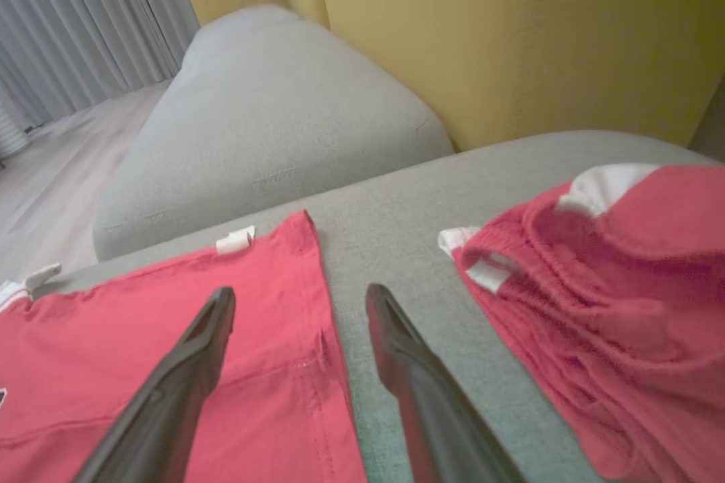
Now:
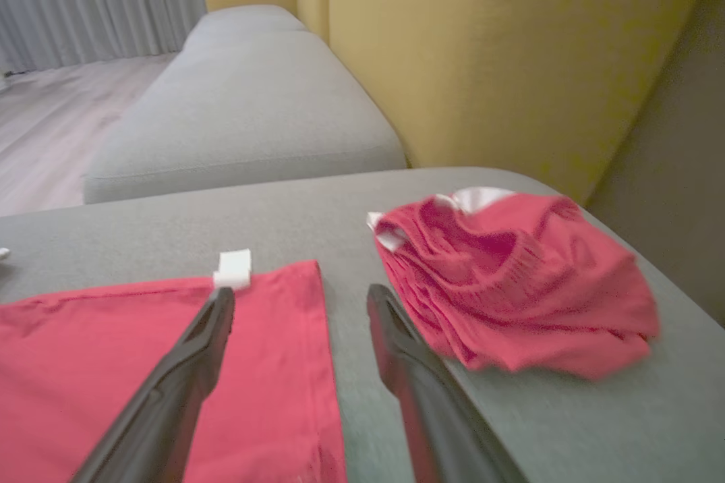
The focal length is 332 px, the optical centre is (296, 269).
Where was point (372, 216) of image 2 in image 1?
[447, 235]
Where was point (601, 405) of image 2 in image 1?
out of view
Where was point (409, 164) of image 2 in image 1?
[455, 145]
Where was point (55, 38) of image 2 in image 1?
[64, 87]
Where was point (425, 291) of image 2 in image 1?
[576, 364]
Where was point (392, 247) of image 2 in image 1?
[497, 286]
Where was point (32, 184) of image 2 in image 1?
[60, 234]
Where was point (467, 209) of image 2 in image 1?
[601, 207]
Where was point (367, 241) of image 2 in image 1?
[447, 276]
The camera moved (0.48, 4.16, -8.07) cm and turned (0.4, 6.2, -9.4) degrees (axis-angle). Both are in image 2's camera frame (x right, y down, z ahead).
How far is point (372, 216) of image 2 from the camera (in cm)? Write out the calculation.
In image 1: (447, 235)
Lens distortion: small
Corrected for the turn = (447, 235) rotated by (-0.4, -6.2, 9.4) degrees = (409, 260)
Shift in y = 260 − 216 = 44 px
Pixels from centre = 260 − 269 = -9 px
Depth = (focal length × move down − pixels from centre × move ahead) / shift = (332 × 4.16 − (-9) × (-8.07)) / 44 = (1381.12 − 72.63) / 44 = 1308.49 / 44 = 29.7 cm
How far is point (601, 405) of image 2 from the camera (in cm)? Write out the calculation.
In image 1: out of view, so can't triangulate
Depth ≈ 17.7 cm
